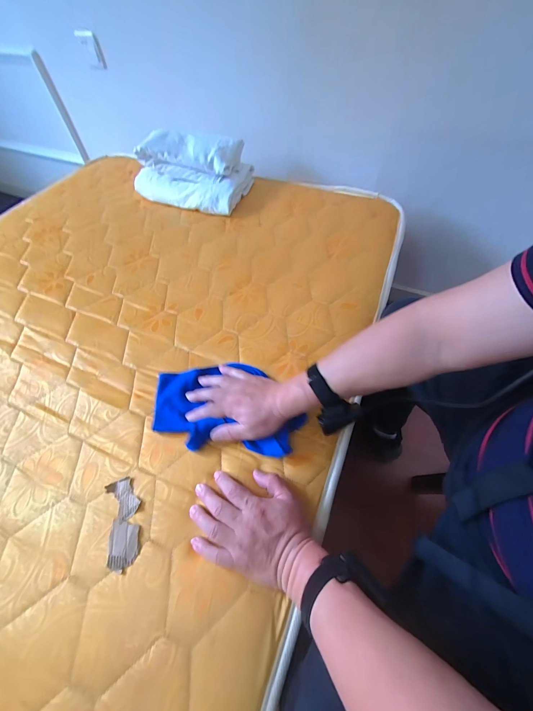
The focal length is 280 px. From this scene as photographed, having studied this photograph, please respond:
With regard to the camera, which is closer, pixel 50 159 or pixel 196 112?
pixel 196 112

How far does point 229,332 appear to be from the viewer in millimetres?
586

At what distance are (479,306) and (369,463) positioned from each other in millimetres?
775

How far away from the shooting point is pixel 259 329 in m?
0.583

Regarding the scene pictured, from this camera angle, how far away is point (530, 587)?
276 mm

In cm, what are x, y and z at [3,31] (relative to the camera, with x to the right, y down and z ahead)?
(-97.8, -120.2, 102.4)

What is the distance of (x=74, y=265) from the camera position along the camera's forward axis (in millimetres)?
716

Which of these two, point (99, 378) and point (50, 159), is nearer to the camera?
point (99, 378)

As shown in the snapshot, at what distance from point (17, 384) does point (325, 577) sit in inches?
24.80

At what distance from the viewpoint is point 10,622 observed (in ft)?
1.145

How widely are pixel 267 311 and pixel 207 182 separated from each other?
50.4 cm

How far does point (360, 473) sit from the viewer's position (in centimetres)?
91.7

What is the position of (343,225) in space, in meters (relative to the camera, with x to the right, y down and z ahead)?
(0.219, -0.368, 0.781)

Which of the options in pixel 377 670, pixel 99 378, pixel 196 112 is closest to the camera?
pixel 377 670

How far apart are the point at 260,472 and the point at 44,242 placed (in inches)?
33.38

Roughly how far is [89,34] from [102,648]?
1595mm

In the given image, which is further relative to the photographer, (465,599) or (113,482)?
(113,482)

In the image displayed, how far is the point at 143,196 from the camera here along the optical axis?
871 mm

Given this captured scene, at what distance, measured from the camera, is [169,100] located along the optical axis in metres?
1.040

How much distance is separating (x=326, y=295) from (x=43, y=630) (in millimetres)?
701

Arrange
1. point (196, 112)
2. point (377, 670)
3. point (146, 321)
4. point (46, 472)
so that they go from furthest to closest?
point (196, 112) > point (146, 321) > point (46, 472) > point (377, 670)

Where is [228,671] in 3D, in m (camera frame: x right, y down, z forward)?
(-0.045, 0.377, 0.329)

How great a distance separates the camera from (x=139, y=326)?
0.600 m
